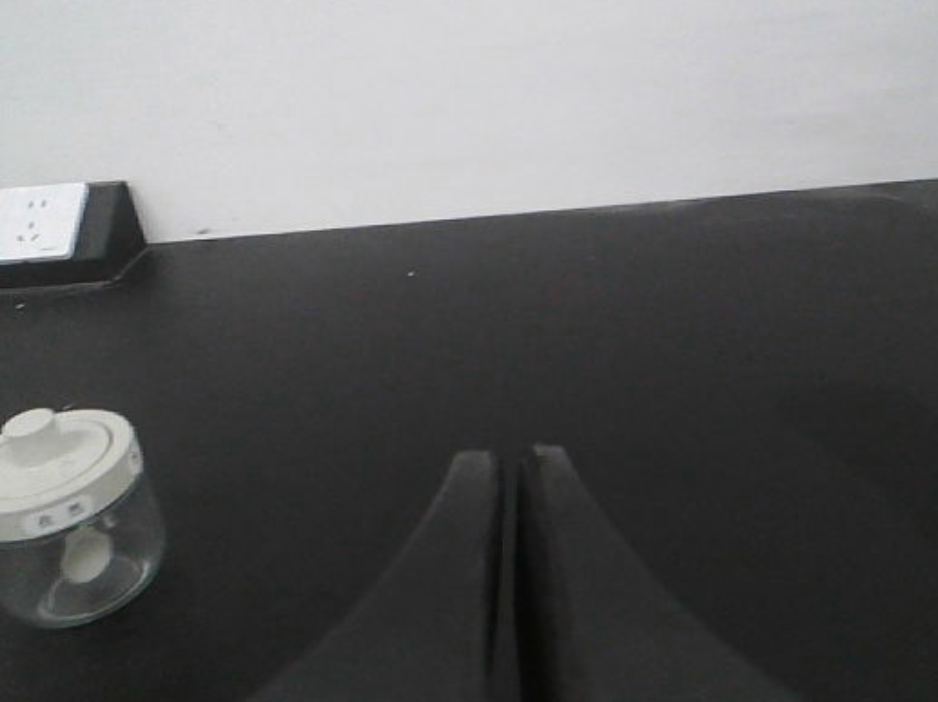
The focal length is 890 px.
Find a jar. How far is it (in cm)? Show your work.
Pixel: (55, 503)
Edges: (25, 412), (94, 618)
Size in the image = sqrt((94 - 25)^2 + (618 - 412)^2) = 217 px
True size: about 10.3 cm
Depth = focal length * true size / size in the image = 890 * 10.3 / 217 = 42.2 cm
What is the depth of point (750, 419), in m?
0.537
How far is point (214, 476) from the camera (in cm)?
53.4
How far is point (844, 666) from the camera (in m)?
0.371
